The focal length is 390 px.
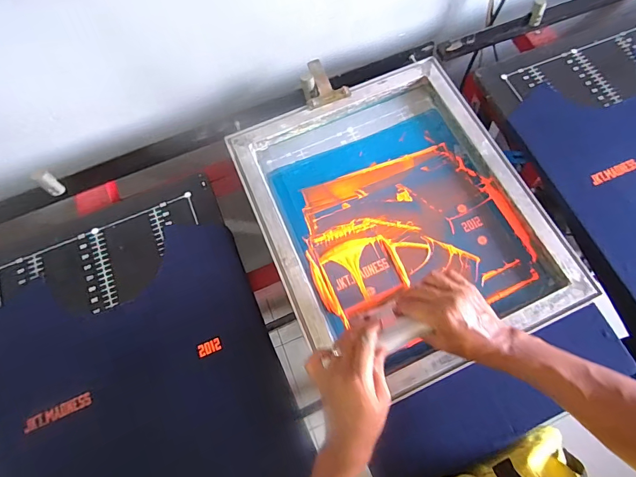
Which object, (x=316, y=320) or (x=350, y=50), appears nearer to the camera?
(x=316, y=320)

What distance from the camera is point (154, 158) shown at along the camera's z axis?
76.2 centimetres

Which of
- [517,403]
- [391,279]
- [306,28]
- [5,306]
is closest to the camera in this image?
[517,403]

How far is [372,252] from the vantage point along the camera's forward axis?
2.039 ft

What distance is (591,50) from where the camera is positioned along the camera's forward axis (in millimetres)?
761

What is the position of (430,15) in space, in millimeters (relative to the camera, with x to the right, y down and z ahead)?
(229, -446, 773)

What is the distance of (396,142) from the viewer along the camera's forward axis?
69.5cm

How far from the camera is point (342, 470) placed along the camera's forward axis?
41.5 cm

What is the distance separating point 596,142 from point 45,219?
1.110 metres

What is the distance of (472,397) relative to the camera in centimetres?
51.5

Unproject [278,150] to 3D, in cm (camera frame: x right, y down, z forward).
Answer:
(-6.6, -15.8, 72.2)

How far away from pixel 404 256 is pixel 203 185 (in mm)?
370

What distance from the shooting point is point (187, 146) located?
755mm

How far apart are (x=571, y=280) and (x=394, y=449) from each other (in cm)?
34.9

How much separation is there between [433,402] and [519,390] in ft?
0.382

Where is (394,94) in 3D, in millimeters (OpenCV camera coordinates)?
(145, -268, 723)

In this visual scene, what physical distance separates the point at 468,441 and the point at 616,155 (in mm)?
619

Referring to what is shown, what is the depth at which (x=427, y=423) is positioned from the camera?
1.738ft

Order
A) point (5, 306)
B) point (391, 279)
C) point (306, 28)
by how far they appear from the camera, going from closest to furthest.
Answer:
point (391, 279) < point (5, 306) < point (306, 28)

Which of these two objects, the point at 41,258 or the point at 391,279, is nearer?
the point at 391,279

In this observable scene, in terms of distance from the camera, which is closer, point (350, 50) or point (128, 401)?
point (128, 401)

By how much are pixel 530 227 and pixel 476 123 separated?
20.4cm

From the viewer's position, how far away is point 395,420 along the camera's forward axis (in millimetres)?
537
